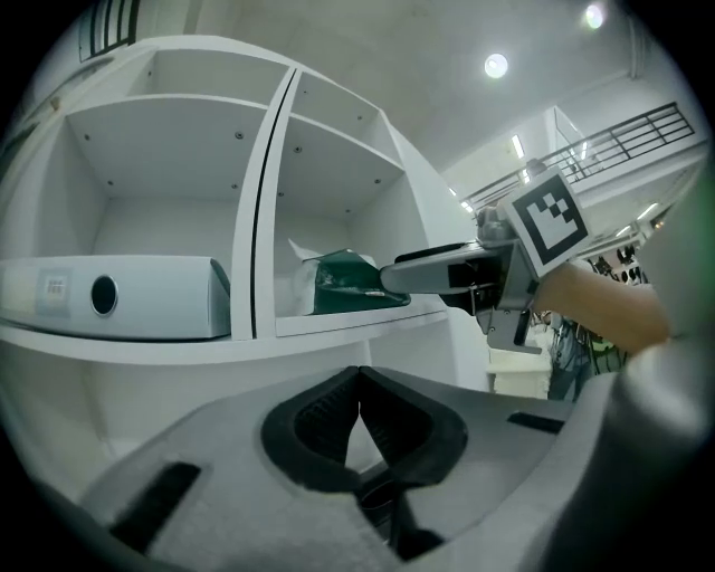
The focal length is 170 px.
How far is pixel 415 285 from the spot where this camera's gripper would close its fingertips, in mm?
84

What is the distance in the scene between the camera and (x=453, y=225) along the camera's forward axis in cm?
110.4

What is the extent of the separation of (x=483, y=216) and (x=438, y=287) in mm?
94

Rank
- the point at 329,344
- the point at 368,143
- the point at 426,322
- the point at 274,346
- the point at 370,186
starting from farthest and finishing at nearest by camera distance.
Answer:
the point at 368,143 > the point at 370,186 > the point at 426,322 > the point at 329,344 > the point at 274,346

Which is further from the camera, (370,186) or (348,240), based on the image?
(348,240)

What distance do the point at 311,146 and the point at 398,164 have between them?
185 mm

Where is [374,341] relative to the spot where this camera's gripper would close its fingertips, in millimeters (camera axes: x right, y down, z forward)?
(36, 97, 327)

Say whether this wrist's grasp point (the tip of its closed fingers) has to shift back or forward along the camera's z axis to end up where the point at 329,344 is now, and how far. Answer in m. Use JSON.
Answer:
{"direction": "forward", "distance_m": 0.033}

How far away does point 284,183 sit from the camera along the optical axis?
314 mm

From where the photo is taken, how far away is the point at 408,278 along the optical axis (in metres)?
0.158

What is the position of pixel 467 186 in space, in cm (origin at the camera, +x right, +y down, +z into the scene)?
(251.8, -229.0, 315.8)

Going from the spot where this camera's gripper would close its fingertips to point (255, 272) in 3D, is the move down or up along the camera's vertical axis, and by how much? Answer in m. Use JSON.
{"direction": "up", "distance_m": 0.064}

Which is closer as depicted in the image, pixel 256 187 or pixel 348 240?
pixel 256 187

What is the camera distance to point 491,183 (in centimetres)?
272.9

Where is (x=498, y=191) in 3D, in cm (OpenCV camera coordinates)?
(312.5, -208.6, 281.6)

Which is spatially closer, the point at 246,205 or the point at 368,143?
the point at 246,205

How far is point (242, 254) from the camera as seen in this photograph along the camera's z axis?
11.9 cm

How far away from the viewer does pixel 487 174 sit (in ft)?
9.011

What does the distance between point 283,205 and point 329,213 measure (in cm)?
12.8

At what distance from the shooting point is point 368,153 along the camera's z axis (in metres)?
0.274

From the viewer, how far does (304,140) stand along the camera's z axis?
0.225m

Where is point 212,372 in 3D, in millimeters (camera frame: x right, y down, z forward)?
(-274, 165, 238)

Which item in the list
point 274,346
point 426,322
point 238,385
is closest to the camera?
point 274,346

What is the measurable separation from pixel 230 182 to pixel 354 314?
1.223ft

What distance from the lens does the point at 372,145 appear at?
0.415m

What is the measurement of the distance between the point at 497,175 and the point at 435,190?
129.44 inches

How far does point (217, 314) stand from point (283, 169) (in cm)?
30.6
